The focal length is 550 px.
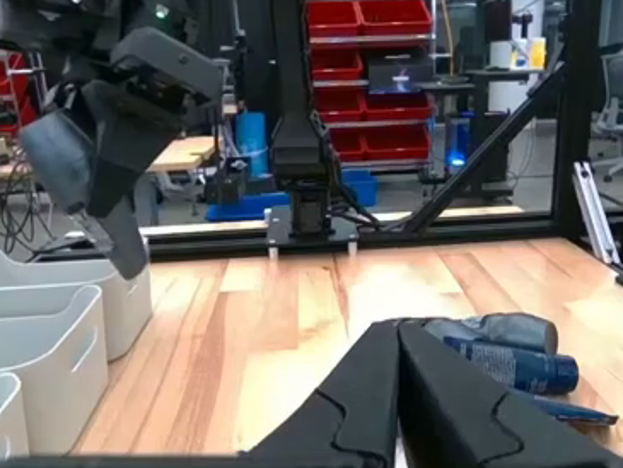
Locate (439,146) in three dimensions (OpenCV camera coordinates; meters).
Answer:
(0.926, -0.629, 3.949)

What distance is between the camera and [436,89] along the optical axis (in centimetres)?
345.6

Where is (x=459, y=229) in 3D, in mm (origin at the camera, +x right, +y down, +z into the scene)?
(210, -6, 768)

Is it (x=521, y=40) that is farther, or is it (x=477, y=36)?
(x=477, y=36)

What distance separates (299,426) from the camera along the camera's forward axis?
0.07 m

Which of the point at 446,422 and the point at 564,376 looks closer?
the point at 446,422

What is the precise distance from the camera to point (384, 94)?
12.071 ft

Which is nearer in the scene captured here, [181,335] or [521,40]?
[181,335]

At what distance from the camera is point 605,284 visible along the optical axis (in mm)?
603

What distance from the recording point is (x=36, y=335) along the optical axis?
471 millimetres

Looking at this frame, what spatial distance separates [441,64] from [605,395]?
3.93 m

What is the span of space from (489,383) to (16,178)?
2.08m

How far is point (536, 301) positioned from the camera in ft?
1.87

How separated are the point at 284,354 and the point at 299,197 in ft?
0.95

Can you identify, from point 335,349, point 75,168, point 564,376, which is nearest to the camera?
point 75,168

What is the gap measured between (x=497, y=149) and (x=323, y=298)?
1.079 feet

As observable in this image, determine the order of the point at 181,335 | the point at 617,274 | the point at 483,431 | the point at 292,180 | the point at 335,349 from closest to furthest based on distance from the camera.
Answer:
the point at 483,431 → the point at 335,349 → the point at 181,335 → the point at 617,274 → the point at 292,180

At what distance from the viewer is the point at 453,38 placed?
4026 mm

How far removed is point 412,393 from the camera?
0.277 ft

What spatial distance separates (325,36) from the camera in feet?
12.31

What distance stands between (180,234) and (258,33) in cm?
355.9

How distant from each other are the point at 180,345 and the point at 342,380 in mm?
479

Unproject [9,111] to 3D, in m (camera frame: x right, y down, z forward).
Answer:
(-1.407, -0.568, 2.693)
